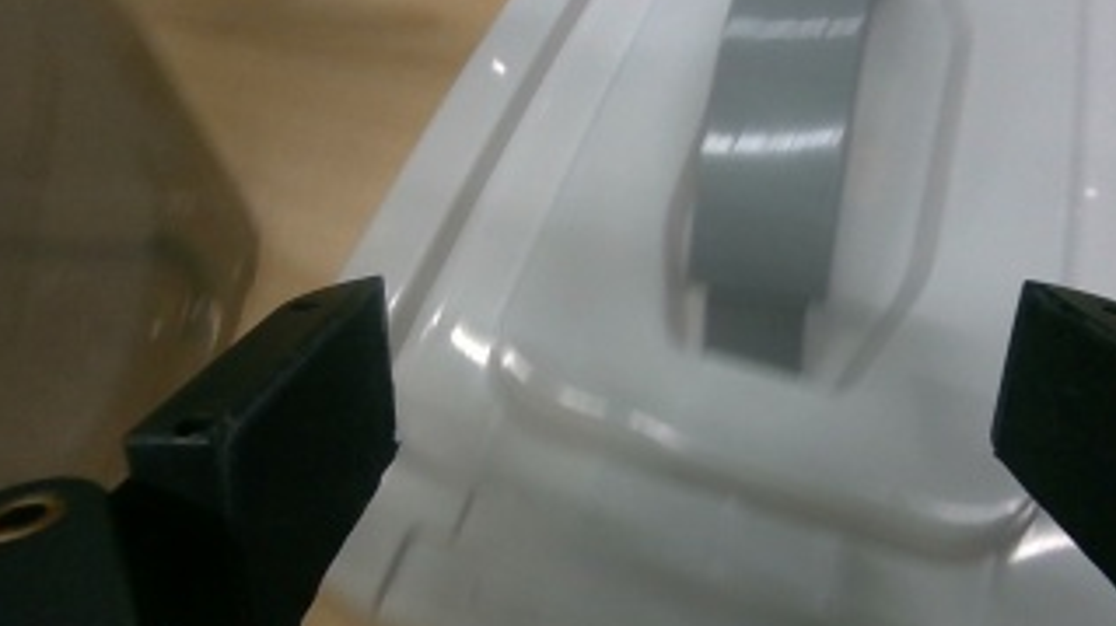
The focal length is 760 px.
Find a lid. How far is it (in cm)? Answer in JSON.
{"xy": [666, 487], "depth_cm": 13.6}
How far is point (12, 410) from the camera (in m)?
0.155
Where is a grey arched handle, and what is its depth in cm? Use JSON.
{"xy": [781, 103], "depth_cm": 13.3}
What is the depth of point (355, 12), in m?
0.212
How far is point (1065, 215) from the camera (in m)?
0.159
